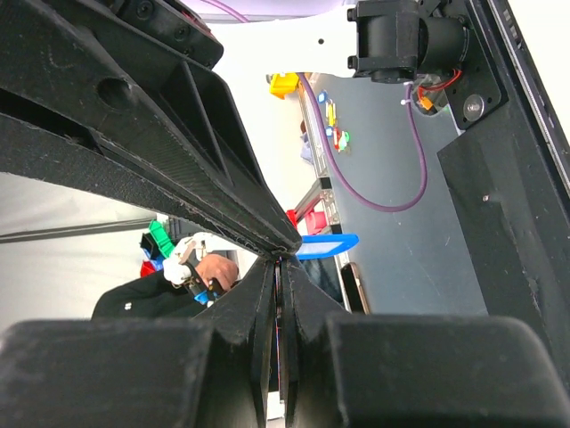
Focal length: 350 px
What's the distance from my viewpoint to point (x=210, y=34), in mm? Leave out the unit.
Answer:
139
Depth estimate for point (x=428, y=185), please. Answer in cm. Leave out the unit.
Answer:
50.9
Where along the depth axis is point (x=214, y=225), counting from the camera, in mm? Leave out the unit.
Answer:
121
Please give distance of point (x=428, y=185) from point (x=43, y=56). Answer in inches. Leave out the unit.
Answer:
19.9
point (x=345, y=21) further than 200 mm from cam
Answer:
yes
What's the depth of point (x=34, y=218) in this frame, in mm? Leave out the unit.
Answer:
2311
